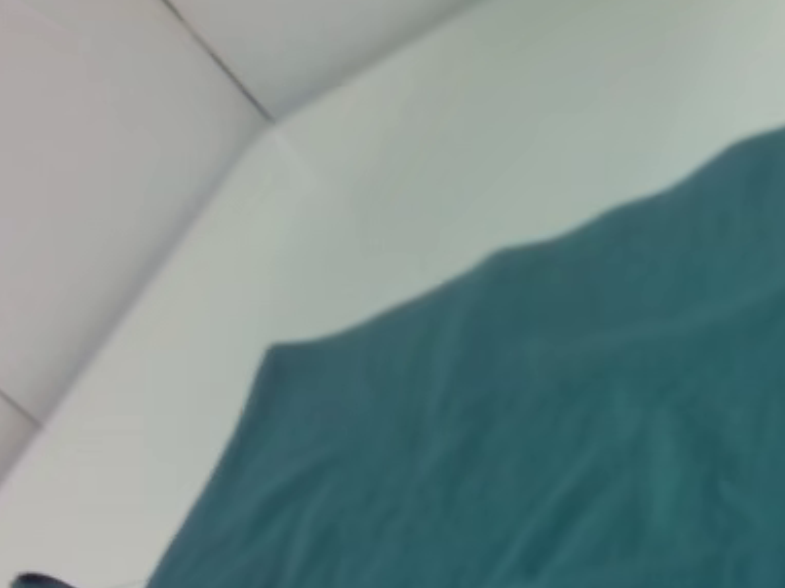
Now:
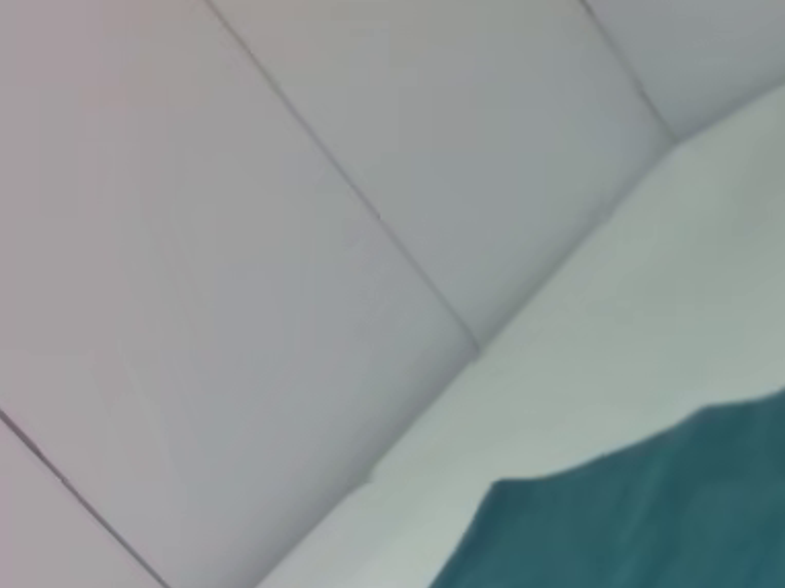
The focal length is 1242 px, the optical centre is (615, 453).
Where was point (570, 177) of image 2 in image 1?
[135, 182]
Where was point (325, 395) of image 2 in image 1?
out of view
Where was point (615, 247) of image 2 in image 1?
[199, 284]
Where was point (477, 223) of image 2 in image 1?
[9, 259]
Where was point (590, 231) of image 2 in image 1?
[172, 246]
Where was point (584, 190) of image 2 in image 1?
[157, 195]
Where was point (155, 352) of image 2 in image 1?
out of view
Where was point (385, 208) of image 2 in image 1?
out of view
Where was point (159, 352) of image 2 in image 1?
out of view
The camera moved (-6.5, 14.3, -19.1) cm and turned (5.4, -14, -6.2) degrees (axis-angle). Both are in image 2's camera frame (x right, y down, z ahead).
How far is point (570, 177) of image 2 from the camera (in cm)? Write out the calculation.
Same point in image 1: (135, 182)
Lens distortion: small
Corrected for the turn = (135, 182) rotated by (-5.4, 14, 6.2) degrees = (487, 284)
Shift in y = 284 − 177 = 107 px
Pixels from centre = 284 − 453 = -169 px
Depth = (focal length × move down − pixels from centre × move ahead) / shift = (1242 × 14.3 − (-169) × (-19.1)) / 107 = (17760.6 − 3227.9) / 107 = 14532.7 / 107 = 135.8 cm
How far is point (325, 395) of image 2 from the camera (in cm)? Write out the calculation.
Same point in image 1: out of view, so can't triangulate
Depth by eye ≈ 112.7 cm
